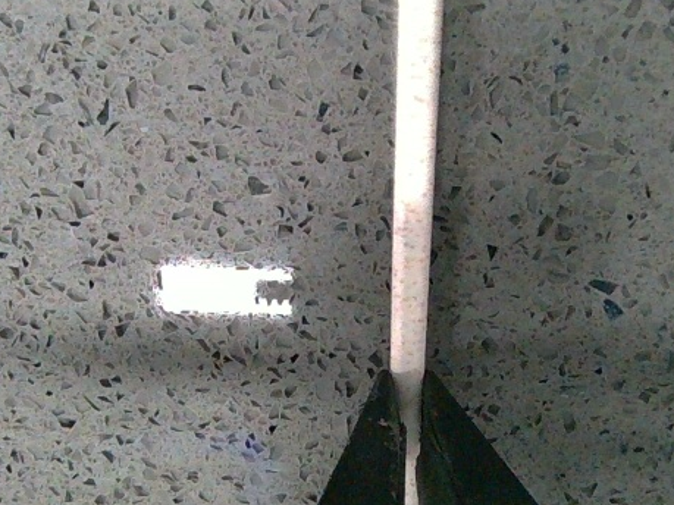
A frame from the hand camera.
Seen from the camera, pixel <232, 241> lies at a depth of 10 cm.
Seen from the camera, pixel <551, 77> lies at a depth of 9 cm.
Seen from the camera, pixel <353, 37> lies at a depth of 9 cm.
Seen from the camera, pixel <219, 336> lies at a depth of 11 cm.
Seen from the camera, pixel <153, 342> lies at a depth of 11 cm.
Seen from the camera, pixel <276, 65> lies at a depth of 9 cm.
